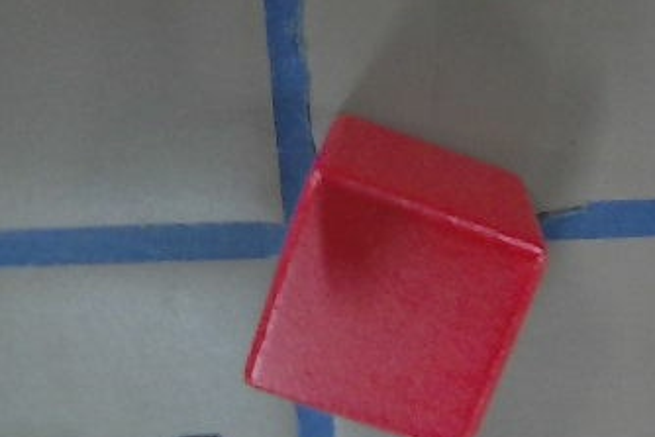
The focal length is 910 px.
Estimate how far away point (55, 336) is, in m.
0.24
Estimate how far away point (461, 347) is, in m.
0.18
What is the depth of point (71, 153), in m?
0.23
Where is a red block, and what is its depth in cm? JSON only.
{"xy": [412, 263], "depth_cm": 18.0}
